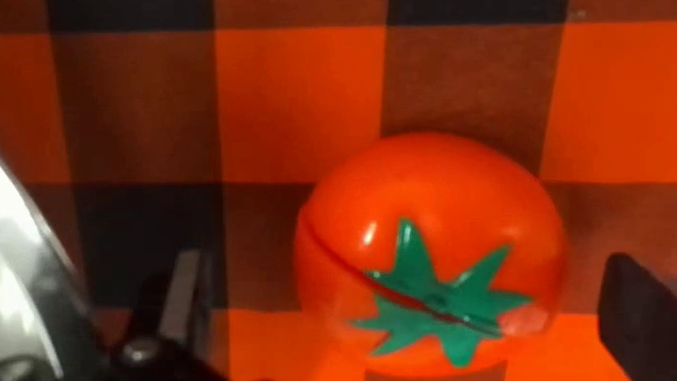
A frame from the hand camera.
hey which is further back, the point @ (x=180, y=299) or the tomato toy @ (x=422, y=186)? tomato toy
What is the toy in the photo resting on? The toy tomato is resting on an orange and black checked cloth.
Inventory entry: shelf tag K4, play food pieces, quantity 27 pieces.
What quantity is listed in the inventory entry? 27 pieces
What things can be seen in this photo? There is a toy tomato, a checked cloth, a shiny silver curved object and some dark gripper parts.
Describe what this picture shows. A close view shows a shiny red toy tomato with a green leafy top and a split line across it, lying on a checked cloth with dark gripper parts at the edges.
